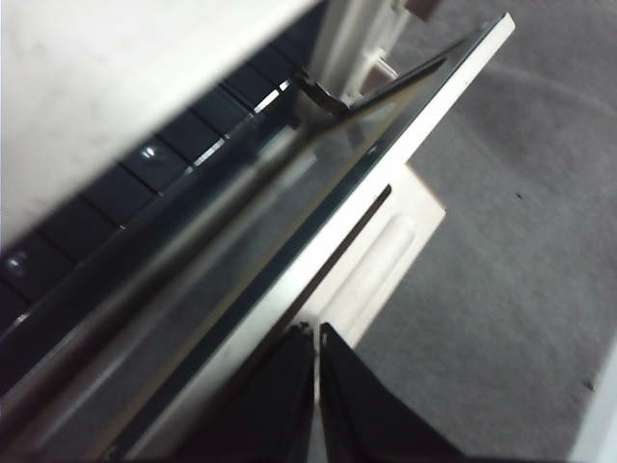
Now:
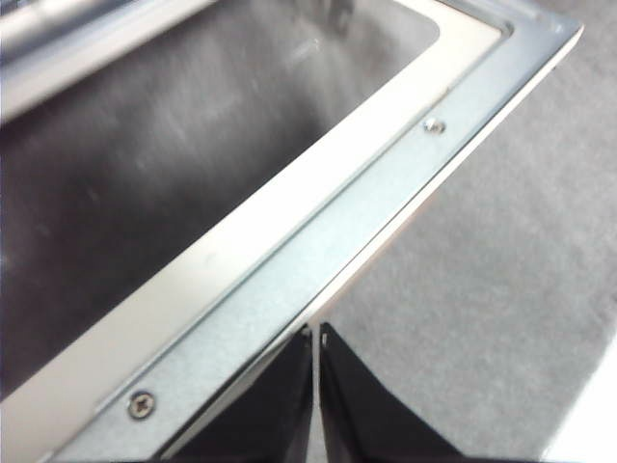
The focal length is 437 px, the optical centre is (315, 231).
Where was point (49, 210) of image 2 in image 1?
hidden
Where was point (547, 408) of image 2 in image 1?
out of view
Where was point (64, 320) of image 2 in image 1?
out of view
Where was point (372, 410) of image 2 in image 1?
on the gripper
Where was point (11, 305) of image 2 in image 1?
out of view
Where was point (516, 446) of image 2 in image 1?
out of view
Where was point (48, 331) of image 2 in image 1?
out of view
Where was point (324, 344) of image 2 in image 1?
on the gripper
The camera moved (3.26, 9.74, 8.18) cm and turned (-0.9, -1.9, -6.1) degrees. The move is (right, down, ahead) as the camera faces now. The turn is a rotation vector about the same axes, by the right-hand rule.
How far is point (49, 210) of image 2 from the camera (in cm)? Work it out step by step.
Same point in image 1: hidden, so can't triangulate
Depth by eye ≈ 18.9 cm
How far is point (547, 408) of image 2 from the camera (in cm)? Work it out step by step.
Same point in image 1: out of view, so can't triangulate
Depth by eye ≈ 22.9 cm
